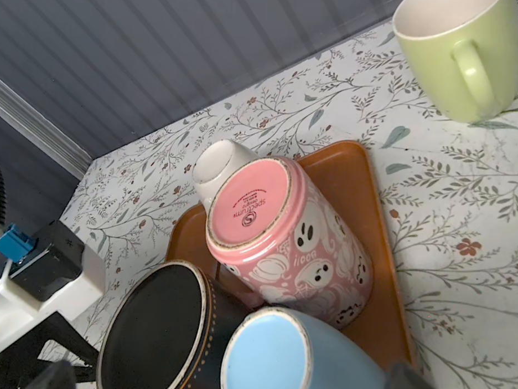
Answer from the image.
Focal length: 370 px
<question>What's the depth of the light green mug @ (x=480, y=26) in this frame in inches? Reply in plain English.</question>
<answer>10.2 inches or so.</answer>
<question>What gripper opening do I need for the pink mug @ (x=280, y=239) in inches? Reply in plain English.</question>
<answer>Something like 3.0 inches.</answer>
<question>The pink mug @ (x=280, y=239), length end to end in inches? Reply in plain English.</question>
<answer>close to 5.4 inches</answer>
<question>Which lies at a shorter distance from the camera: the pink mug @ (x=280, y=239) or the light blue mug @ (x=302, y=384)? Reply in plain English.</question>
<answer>the light blue mug</answer>
